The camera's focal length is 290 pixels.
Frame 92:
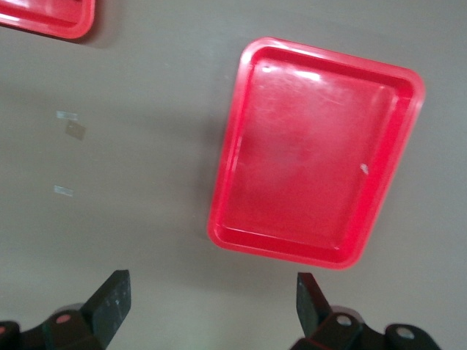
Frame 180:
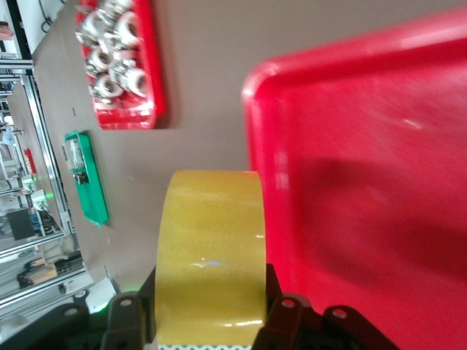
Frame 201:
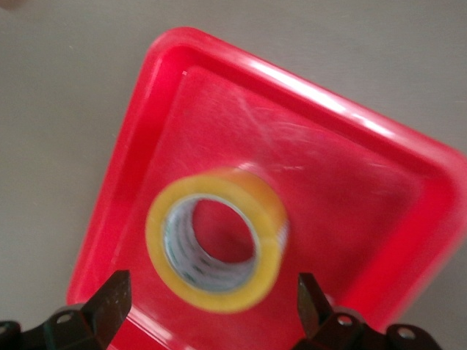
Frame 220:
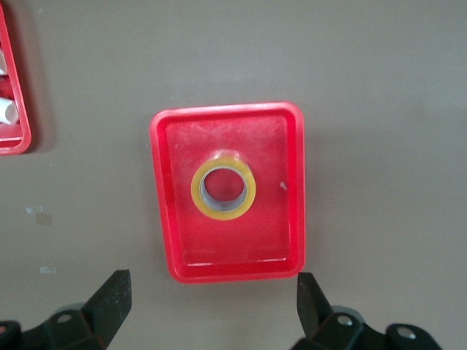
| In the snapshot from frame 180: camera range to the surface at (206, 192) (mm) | 134 |
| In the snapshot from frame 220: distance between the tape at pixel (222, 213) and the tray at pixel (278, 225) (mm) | 125 |
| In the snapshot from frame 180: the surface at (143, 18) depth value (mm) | 416 |
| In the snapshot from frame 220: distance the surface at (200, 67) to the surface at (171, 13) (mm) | 97 |
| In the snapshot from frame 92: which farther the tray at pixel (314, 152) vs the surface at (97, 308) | tray at pixel (314, 152) |
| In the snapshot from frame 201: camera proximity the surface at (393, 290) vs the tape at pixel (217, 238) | surface at (393, 290) |
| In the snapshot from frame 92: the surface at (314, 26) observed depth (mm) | 403 |
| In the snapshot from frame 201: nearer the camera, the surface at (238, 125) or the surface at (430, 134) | surface at (430, 134) |
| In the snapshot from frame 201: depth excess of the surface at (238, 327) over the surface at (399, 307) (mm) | 78 |
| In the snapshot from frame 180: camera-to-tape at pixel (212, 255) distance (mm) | 118 |
